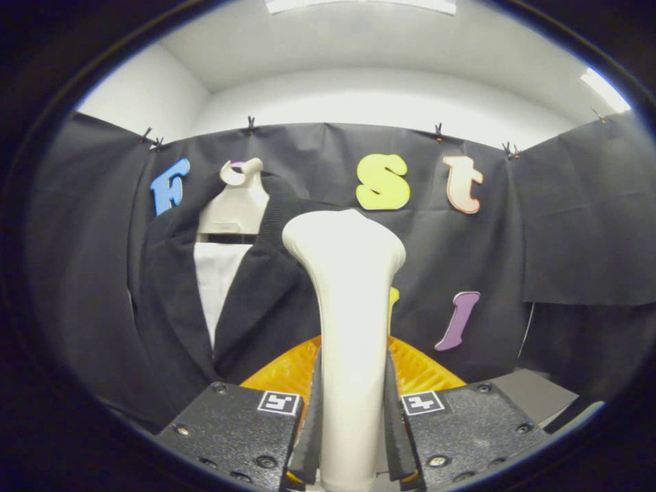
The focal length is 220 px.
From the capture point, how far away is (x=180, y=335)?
230 mm

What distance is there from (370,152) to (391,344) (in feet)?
2.559

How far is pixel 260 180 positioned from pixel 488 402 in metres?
0.370

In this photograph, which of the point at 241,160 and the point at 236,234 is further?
the point at 241,160

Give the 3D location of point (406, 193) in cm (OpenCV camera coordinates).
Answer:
(26.3, -20.8, 71.4)

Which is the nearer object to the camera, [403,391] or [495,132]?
[403,391]

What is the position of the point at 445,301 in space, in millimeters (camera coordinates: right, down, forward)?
(407, 223, 681)

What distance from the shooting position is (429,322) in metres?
0.680

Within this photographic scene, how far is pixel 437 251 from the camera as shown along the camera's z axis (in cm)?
68.5

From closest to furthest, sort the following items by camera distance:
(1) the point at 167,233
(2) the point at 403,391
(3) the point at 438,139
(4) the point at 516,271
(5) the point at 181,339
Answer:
(2) the point at 403,391
(5) the point at 181,339
(1) the point at 167,233
(4) the point at 516,271
(3) the point at 438,139

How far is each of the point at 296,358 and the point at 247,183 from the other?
288mm

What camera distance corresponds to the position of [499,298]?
673mm

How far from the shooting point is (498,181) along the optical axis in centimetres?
71.1

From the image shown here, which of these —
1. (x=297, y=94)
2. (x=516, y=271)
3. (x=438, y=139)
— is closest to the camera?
(x=516, y=271)

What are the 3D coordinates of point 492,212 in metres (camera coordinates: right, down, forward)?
(0.637, -0.160, 0.699)

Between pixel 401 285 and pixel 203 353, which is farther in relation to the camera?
pixel 401 285

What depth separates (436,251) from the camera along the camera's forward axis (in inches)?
26.95

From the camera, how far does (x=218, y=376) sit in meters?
0.226

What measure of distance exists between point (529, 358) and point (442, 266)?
2.213 feet

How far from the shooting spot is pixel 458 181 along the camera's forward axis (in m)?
0.692

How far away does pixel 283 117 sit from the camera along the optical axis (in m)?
0.818

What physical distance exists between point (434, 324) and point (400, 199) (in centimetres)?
51.9

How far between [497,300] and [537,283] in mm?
190
